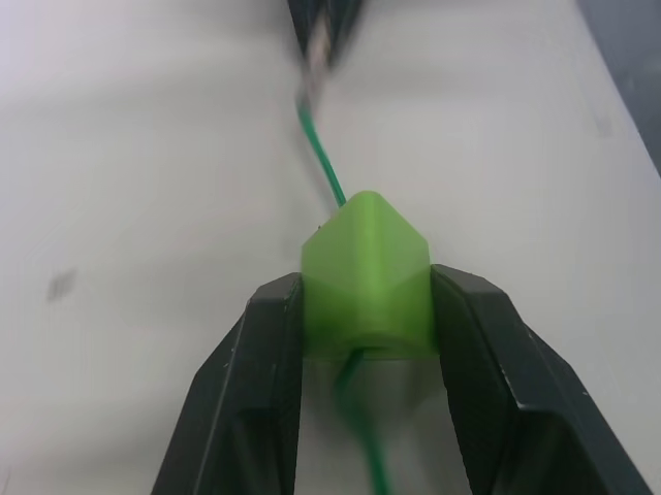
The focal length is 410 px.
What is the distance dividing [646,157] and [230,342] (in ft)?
0.397

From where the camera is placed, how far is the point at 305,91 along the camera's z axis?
0.388ft

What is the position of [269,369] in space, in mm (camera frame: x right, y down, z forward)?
(-9, 19, 63)

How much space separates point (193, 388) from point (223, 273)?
0.127 ft

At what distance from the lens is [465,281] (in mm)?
82

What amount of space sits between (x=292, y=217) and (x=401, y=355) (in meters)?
0.045

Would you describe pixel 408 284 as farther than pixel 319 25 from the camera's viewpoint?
No

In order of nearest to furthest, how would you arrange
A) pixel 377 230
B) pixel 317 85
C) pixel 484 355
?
pixel 484 355 → pixel 377 230 → pixel 317 85

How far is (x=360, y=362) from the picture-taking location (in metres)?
0.090

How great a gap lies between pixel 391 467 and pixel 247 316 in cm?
4.4

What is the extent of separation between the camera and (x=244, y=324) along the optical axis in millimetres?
71

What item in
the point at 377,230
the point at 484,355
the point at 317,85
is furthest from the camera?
the point at 317,85

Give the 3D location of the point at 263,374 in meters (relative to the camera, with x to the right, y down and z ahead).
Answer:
(-0.010, 0.020, 0.062)

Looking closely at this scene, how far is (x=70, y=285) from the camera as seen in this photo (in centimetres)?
10.2

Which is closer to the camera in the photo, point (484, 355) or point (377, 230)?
point (484, 355)

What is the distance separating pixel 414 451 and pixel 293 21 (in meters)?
0.127

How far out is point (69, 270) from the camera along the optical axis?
105 mm

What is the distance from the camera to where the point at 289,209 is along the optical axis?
0.354ft

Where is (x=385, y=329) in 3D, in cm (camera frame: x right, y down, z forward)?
(1.0, 1.5, 7.4)

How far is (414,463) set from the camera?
8.2 cm

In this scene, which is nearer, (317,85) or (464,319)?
(464,319)

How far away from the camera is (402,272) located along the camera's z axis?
8.4cm

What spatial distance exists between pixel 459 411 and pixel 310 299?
0.036 m
